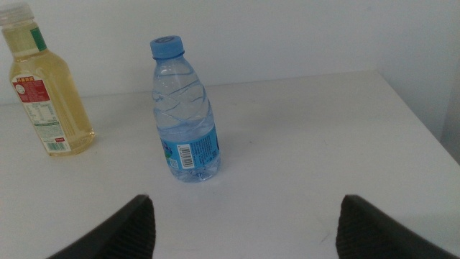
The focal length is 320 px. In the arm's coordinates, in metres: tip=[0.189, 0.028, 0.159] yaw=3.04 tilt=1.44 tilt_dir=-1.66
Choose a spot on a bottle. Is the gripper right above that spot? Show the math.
Bottle: at (40, 76)
Spot straight below the gripper: below the image
Gap right in the image ≈ -0.252 m
Gap up in the image ≈ 0.309 m
Image right, in the arm's axes = (cos(yaw), sin(yaw)) = (cos(3.04), sin(3.04)) = (-0.995, 0.101)
Image up, in the arm's axes = (-sin(yaw), cos(yaw)) = (-0.101, -0.995)
Move = gap right * image right + gap up * image up = -0.252 * (-0.995, 0.101) + 0.309 * (-0.101, -0.995) = (0.220, -0.333) m
Target = tip + move = (0.189, 0.028) + (0.220, -0.333) = (0.409, -0.305) m
Length of the move = sqrt(0.220^2 + (-0.333)^2) = 0.399 m
Lined up (within 0.02 m)? 0.399 >= 0.02, so no
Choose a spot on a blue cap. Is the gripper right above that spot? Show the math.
Blue cap: at (167, 46)
Spot straight below the gripper: below the image
Gap right in the image ≈ -0.066 m
Gap up in the image ≈ 0.223 m
Image right, in the arm's axes = (cos(yaw), sin(yaw)) = (cos(3.04), sin(3.04)) = (-0.995, 0.101)
Image up, in the arm's axes = (-sin(yaw), cos(yaw)) = (-0.101, -0.995)
Move = gap right * image right + gap up * image up = -0.066 * (-0.995, 0.101) + 0.223 * (-0.101, -0.995) = (0.043, -0.229) m
Target = tip + move = (0.189, 0.028) + (0.043, -0.229) = (0.232, -0.201) m
Length of the move = sqrt(0.043^2 + (-0.229)^2) = 0.233 m
Lined up (within 0.02 m)? 0.233 >= 0.02, so no
